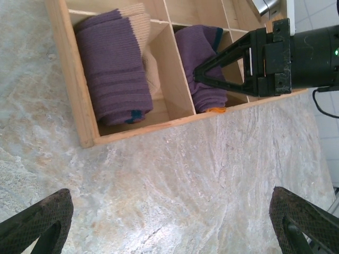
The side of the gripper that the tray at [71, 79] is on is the left.
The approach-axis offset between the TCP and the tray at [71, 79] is 11 cm.
